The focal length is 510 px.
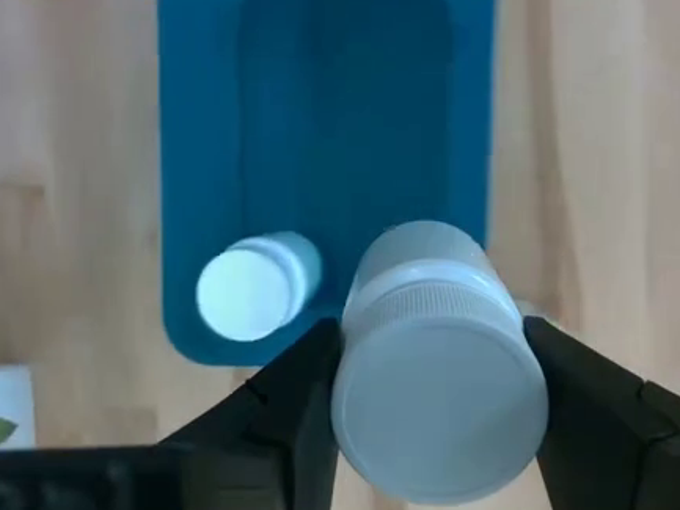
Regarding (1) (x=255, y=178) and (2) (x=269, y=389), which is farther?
(1) (x=255, y=178)

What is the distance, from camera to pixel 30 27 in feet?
0.901

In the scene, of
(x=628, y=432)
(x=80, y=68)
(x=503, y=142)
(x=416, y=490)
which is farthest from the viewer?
(x=80, y=68)

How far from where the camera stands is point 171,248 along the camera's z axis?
21.1cm

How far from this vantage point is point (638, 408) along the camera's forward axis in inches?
2.44

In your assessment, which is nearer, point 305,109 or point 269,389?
point 269,389

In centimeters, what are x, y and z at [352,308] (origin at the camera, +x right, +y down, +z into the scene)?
(0.3, 1.1, 10.2)

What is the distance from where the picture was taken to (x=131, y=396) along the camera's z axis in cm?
29.0

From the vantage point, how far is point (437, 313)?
8.4cm

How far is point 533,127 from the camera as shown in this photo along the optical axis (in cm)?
24.8

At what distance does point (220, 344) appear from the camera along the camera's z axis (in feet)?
0.703

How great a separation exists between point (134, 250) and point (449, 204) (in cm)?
16.7

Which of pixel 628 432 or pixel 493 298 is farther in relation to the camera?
pixel 493 298

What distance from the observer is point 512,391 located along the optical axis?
0.275ft

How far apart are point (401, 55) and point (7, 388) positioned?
257mm

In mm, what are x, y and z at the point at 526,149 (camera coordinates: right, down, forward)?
(95, -53, 250)

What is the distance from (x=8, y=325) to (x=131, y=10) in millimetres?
180

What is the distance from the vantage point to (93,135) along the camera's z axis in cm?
27.7

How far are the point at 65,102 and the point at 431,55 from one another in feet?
0.618

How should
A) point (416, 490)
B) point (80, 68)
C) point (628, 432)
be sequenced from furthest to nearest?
point (80, 68), point (416, 490), point (628, 432)

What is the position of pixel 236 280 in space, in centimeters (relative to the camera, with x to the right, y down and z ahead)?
(-3.9, 1.0, 20.1)

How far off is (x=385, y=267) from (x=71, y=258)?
0.760 feet
